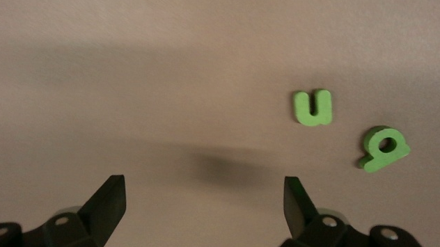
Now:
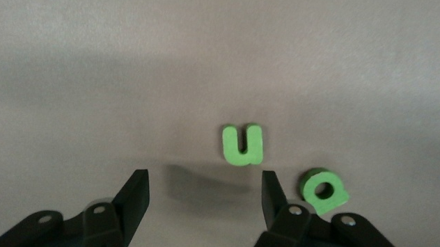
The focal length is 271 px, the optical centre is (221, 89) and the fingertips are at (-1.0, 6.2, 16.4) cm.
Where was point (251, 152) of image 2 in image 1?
[321, 113]
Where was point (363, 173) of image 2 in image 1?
[424, 129]
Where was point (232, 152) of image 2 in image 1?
[304, 114]
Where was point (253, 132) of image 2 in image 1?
[322, 96]
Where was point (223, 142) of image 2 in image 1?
[296, 106]
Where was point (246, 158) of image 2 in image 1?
[317, 119]
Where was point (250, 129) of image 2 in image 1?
[320, 94]
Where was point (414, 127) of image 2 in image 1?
out of view
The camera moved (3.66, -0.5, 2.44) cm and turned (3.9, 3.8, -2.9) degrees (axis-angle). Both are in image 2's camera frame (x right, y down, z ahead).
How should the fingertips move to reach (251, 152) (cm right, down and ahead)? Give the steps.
In image 1: (321, 113)
Lens distortion: small
Corrected for the turn = (321, 113) rotated by (-3.9, -3.8, 2.9) degrees = (300, 136)
Parallax in x = 300 − 251 = 49 px
Pixels from centre = 300 − 221 = 79 px
Depth = (focal length × move right − pixels from centre × move ahead) ÷ parallax = (271 × 3.66 − 79 × 2.44) ÷ 49 = (991.86 − 192.76) ÷ 49 = 799.1 ÷ 49 = 16.3 cm
Right of the camera = (x − centre x) × depth ÷ focal length = (251 − 221) × 16.3 ÷ 271 = 1.8 cm
Down from the camera = (y − centre y) × depth ÷ focal length = (152 − 89) × 16.3 ÷ 271 = 3.8 cm
Offset = (right, down, depth) − fingertips = (1.8, 3.8, 16.3) − (-1.0, 6.2, 16.4) = (2.8, -2.4, -0.1) cm
Would closing now pinch that exact spot? no
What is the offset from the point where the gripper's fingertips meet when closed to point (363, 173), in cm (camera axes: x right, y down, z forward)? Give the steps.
In image 1: (424, 129)
Lens distortion: small
Corrected for the turn = (424, 129) rotated by (-3.9, -3.8, 2.9) degrees = (397, 155)
Parallax in x = 397 − 363 = 34 px
Pixels from centre = 397 − 221 = 176 px
Depth = (focal length × move right − pixels from centre × move ahead) ÷ parallax = (271 × 3.66 − 176 × 2.44) ÷ 34 = (991.86 − 429.44) ÷ 34 = 562.42 ÷ 34 = 16.5 cm
Right of the camera = (x − centre x) × depth ÷ focal length = (363 − 221) × 16.5 ÷ 271 = 8.6 cm
Down from the camera = (y − centre y) × depth ÷ focal length = (173 − 89) × 16.5 ÷ 271 = 5.1 cm
Offset = (right, down, depth) − fingertips = (8.6, 5.1, 16.5) − (-1.0, 6.2, 16.4) = (9.6, -1.1, 0.1) cm
Would closing now pinch that exact spot? no
